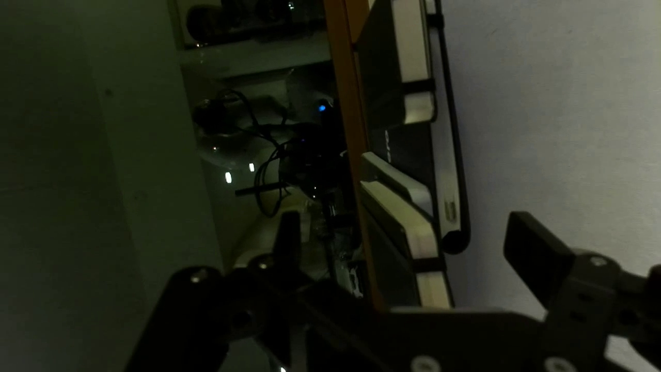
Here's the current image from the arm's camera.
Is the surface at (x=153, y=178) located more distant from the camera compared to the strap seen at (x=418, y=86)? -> yes
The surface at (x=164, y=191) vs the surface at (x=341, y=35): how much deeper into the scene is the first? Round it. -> 3.6 meters, approximately.
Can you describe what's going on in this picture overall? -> The view is dim and turned sideways, with black gripper parts along the bottom edge. Dark-covered, book-like items with pale page edges and black bands sit beside an orange-brown strip, with a plain greyish surface to the right. To the left is a shadowy area with tangled dark cables and a small blue light.
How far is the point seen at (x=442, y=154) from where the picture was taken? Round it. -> 0.2 meters.
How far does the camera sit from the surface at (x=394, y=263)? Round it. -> About 0.2 meters from the camera.
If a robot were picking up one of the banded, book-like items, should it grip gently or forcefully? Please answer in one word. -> Gently
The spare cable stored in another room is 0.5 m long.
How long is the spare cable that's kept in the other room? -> The spare cable is 0.5 m long.
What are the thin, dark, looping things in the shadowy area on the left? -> They look like tangled black cables.
